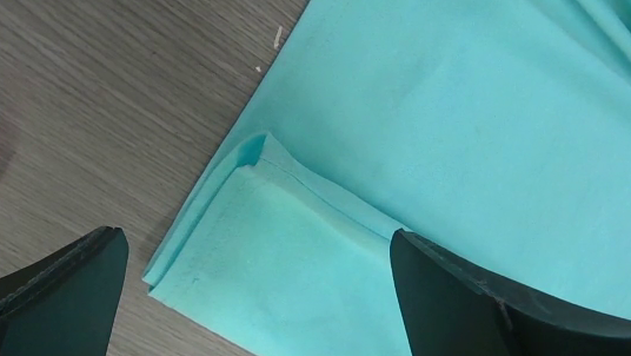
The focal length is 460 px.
Input: Is the green fabric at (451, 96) left or right of the gripper, and by how much?
Output: Right 4.0 inches
Input: How far does the hand have to reach forward to get level with the green fabric?
Output: 4.2 inches
